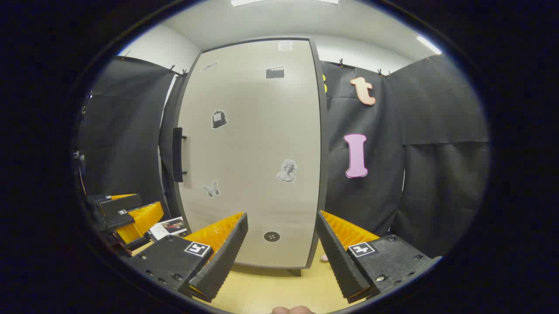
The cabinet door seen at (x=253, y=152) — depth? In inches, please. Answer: 12.0 in
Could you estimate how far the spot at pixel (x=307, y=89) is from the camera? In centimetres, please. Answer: 28.8 cm
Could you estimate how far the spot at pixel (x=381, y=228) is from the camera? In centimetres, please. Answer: 77.4 cm
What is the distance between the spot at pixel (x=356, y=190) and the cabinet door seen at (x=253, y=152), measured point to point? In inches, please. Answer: 30.3 in
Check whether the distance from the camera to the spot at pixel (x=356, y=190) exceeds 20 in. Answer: Yes
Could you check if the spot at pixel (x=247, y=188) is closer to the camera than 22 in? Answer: Yes
